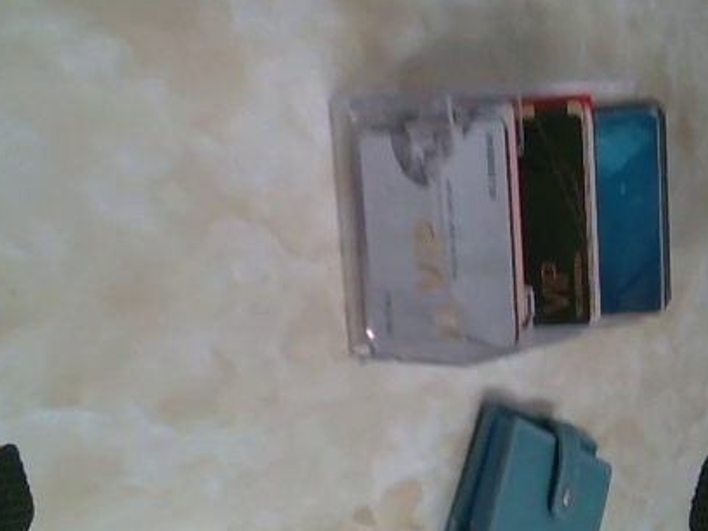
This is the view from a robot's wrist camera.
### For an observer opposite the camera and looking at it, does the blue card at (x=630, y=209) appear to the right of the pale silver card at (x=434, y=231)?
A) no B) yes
A) no

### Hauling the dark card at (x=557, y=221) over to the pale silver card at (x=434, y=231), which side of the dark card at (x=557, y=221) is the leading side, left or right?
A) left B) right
A) left

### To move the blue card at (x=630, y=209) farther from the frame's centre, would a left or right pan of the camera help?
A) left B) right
A) left

